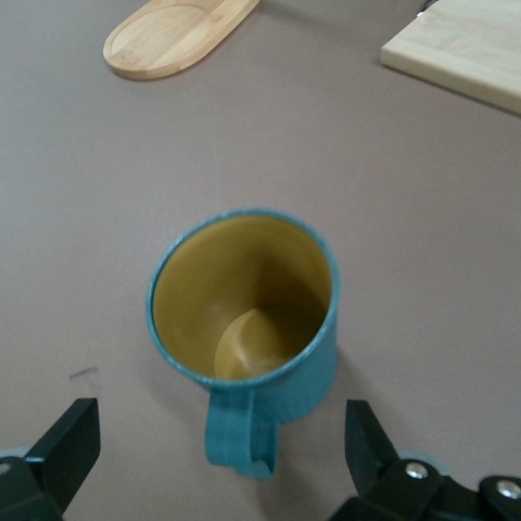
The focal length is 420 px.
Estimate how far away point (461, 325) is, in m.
0.247
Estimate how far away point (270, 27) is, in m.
0.454
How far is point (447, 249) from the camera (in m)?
0.275
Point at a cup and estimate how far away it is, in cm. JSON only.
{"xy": [243, 295], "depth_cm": 25.8}
